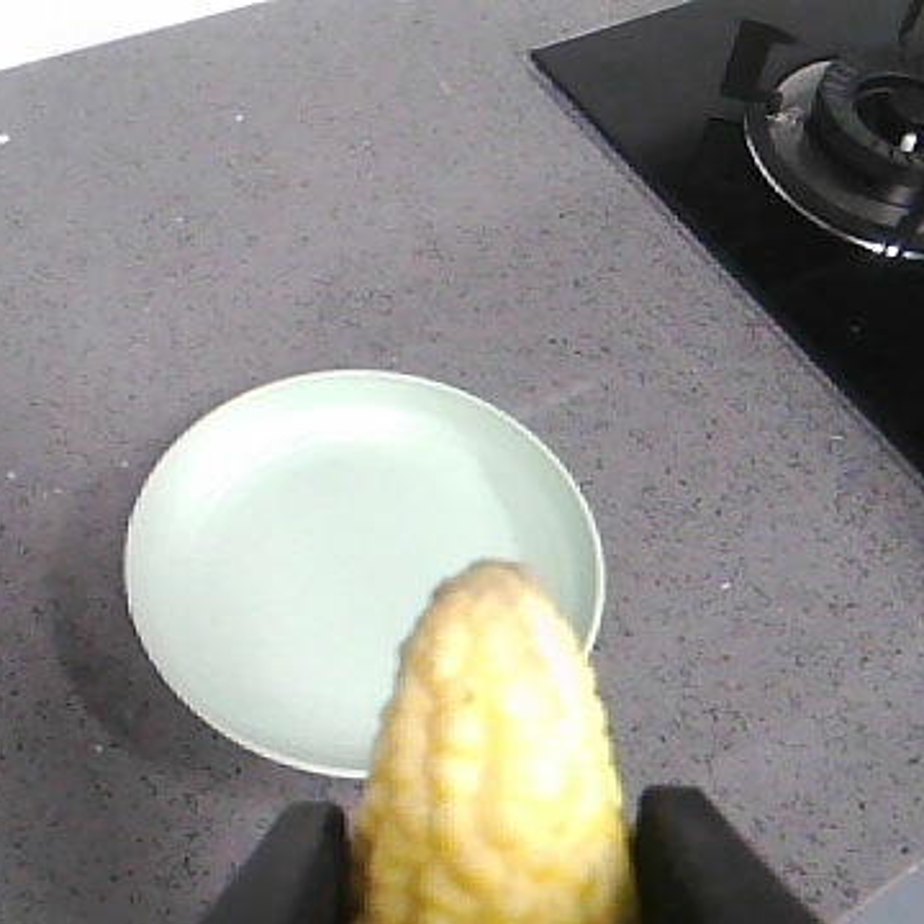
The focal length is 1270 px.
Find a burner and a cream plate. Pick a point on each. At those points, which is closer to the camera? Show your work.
Burner: at (886, 147), depth ~ 69.6 cm
Cream plate: at (299, 524), depth ~ 54.6 cm
Comparison: 54.6 < 69.6
Closer: cream plate
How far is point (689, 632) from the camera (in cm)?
55.2
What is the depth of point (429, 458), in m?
0.572
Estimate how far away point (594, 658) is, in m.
0.538
